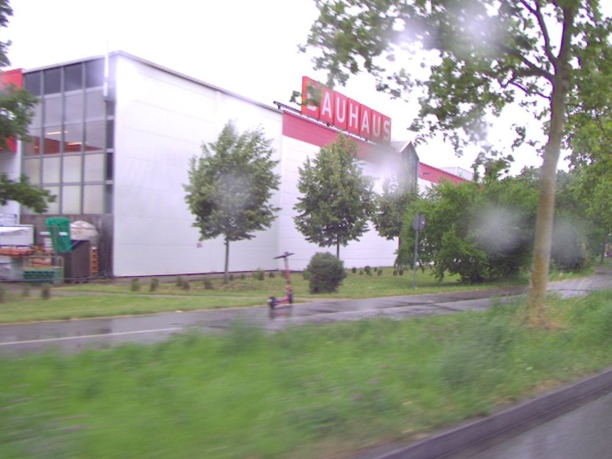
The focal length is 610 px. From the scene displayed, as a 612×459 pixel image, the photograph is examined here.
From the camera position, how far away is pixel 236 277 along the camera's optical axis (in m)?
27.7

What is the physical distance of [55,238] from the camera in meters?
22.1

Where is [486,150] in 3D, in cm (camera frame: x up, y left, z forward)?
(175, -416, 1417)

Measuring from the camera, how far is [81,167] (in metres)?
25.0

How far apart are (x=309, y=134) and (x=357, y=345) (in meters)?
30.1

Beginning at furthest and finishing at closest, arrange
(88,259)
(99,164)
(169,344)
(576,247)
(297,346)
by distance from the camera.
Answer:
(576,247)
(99,164)
(88,259)
(297,346)
(169,344)

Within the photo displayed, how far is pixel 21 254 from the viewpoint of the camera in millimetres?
21609

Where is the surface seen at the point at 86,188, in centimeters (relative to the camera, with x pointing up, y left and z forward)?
(165, 914, 2493)

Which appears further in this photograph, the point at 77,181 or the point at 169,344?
the point at 77,181

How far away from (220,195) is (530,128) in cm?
1182

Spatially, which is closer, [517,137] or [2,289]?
[517,137]

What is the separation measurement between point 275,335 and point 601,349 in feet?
15.3

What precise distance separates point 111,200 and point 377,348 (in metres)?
18.8

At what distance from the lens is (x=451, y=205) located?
2684cm

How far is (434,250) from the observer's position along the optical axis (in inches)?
1184

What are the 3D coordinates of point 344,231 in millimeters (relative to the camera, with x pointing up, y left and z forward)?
(-129, -1947, 31179)

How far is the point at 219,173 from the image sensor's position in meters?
23.6

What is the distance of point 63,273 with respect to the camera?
2194 cm

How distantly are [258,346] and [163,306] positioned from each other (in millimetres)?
5651

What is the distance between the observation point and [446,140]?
613 inches

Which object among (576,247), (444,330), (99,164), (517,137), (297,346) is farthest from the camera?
(576,247)

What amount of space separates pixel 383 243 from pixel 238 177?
25.8 m

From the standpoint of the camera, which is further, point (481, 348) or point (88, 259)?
point (88, 259)
